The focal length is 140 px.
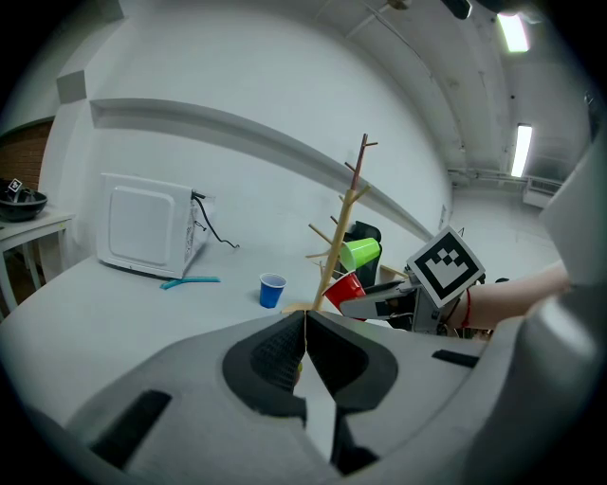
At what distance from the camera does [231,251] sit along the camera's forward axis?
701 mm

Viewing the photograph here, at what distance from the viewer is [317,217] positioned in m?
1.149

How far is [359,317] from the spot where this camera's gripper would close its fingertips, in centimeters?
11.5

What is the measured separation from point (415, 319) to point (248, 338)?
0.167 m

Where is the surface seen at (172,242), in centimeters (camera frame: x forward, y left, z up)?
(28.5, 32.7, -0.4)

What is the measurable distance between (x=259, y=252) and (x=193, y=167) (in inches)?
26.62

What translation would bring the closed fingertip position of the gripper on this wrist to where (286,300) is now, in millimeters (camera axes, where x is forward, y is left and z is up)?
(313, 57, -131)

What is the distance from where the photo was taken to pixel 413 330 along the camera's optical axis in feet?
0.403

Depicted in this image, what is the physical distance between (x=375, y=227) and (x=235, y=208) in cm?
128.2

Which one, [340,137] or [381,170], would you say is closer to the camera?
[340,137]

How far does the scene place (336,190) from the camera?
3.863 ft

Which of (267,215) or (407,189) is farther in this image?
(407,189)

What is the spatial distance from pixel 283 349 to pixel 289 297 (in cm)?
39.0

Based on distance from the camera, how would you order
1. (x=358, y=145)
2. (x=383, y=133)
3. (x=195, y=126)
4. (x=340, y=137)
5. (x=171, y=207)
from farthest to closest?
(x=383, y=133) → (x=358, y=145) → (x=340, y=137) → (x=195, y=126) → (x=171, y=207)

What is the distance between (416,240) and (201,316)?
2.934 m

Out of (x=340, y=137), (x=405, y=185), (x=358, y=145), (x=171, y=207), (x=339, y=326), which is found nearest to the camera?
(x=339, y=326)

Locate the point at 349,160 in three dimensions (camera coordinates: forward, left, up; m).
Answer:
(1.001, -0.363, 0.633)

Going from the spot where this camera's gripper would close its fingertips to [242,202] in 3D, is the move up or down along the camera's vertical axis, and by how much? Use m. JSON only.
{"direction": "up", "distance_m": 0.310}

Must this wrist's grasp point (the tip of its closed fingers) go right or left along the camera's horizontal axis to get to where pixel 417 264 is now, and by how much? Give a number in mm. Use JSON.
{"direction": "right", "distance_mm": 116}

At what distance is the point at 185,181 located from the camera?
0.687 metres

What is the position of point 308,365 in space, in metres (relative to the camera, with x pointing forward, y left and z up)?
(0.217, -0.011, -0.230)

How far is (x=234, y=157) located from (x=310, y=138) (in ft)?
1.668

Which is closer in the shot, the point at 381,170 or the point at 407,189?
the point at 381,170

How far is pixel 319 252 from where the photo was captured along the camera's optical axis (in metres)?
1.229

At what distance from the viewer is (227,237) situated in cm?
87.6

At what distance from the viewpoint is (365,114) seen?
97.1 centimetres

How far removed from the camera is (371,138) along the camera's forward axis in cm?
105.5
